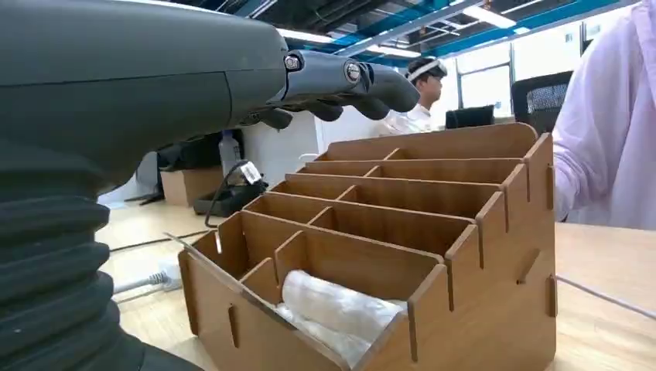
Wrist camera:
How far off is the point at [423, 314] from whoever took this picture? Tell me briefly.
Estimated at 4.6in.

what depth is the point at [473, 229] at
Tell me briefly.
Estimated at 5.4in.

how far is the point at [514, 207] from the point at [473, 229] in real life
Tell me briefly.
About 1.5in.

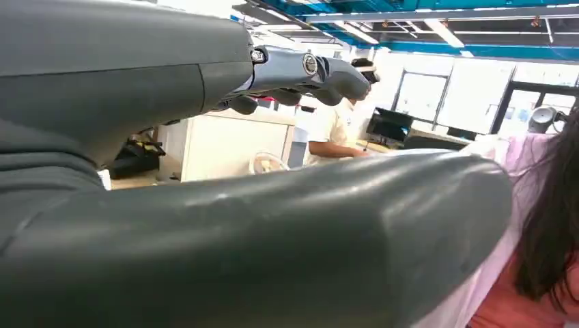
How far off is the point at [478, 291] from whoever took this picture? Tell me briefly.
Estimated at 19.8in.

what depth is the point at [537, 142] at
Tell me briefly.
Estimated at 18.9in.

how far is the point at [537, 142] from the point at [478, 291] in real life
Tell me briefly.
About 10.5in.

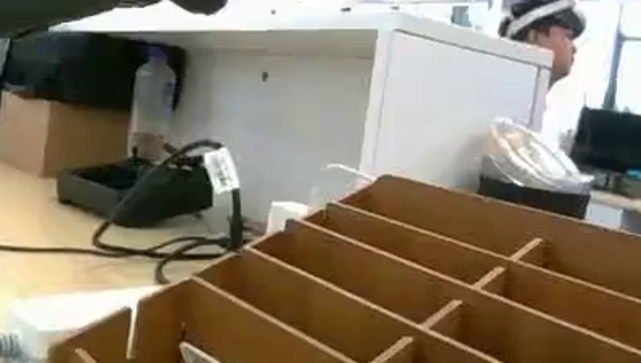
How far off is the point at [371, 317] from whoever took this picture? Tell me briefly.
Estimated at 10.0in.

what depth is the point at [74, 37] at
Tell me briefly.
Estimated at 41.7in.

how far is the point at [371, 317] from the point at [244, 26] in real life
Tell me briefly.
About 19.9in.

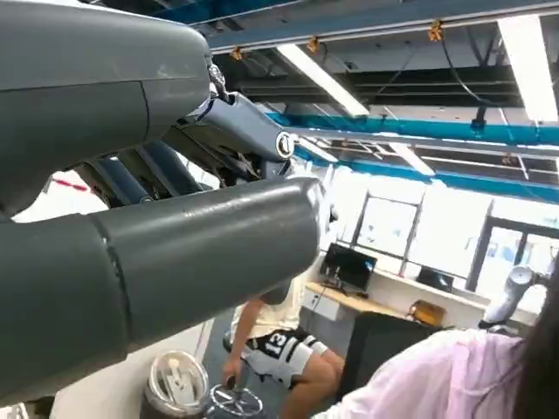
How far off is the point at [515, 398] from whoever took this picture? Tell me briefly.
Estimated at 20.2in.

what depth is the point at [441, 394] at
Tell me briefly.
Estimated at 21.5in.

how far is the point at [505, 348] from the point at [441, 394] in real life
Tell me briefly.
About 4.4in.

